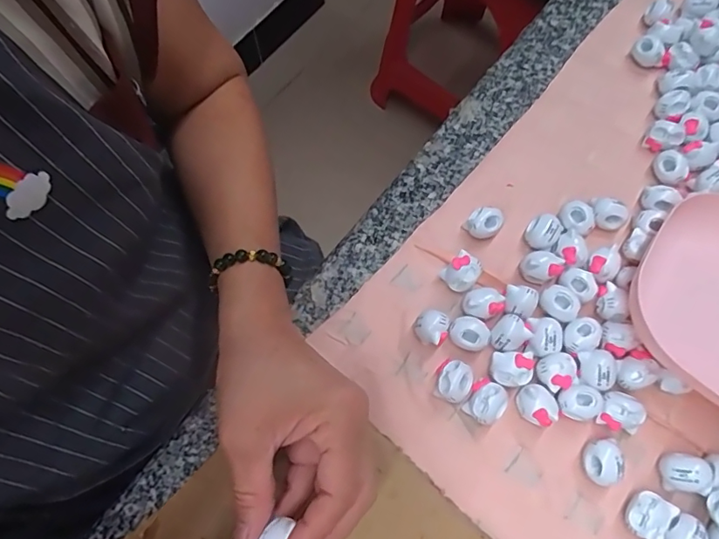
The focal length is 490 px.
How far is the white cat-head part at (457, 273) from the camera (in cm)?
33.3
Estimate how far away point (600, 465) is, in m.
0.28
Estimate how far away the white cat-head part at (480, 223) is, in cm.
34.9
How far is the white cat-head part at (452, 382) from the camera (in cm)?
31.2
